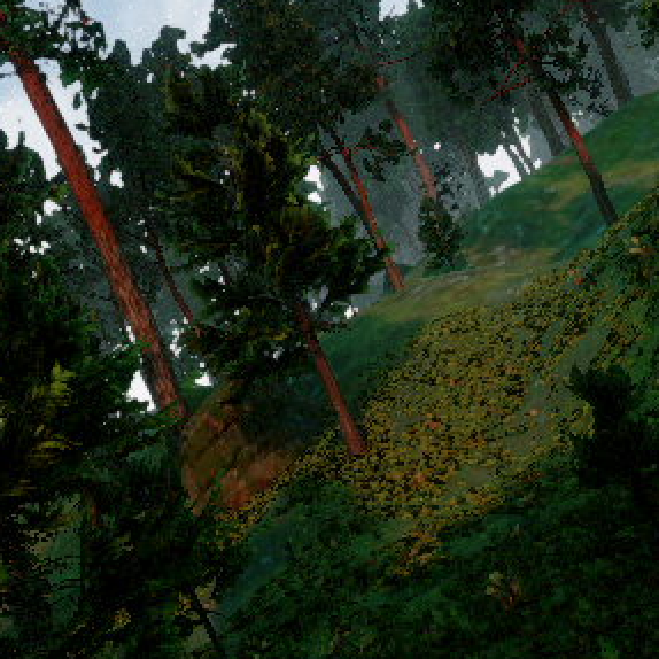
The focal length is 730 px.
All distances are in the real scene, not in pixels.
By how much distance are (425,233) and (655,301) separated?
35.1 meters

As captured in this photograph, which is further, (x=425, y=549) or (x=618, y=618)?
(x=425, y=549)

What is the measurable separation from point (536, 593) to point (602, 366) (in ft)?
35.1

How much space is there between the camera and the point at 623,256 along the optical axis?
81.6 feet

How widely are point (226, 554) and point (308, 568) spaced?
12.5 ft

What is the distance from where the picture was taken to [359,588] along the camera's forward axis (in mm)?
17250

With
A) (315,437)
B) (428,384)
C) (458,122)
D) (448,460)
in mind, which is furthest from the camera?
(458,122)

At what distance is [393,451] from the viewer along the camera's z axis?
2673cm

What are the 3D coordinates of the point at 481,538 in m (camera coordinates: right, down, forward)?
(3.38, 4.80, 16.68)

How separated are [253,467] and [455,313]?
42.6 ft

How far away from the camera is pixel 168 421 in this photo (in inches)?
325

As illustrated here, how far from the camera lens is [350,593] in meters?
17.2

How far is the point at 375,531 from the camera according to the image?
66.9 feet

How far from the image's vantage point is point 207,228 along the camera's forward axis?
31140 mm

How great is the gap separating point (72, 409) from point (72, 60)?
3161 centimetres

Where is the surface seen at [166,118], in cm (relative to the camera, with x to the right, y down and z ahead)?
(-667, -820, 3046)

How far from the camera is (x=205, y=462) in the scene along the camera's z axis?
34.4m

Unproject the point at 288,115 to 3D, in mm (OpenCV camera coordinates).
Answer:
(-3244, -14335, 54215)

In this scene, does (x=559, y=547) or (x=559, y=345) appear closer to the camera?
(x=559, y=547)

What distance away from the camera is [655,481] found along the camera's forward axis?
402 inches

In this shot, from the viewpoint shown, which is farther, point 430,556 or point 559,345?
point 559,345

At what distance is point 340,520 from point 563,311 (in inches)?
456

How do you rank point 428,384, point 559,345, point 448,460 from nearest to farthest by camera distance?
point 448,460 → point 559,345 → point 428,384
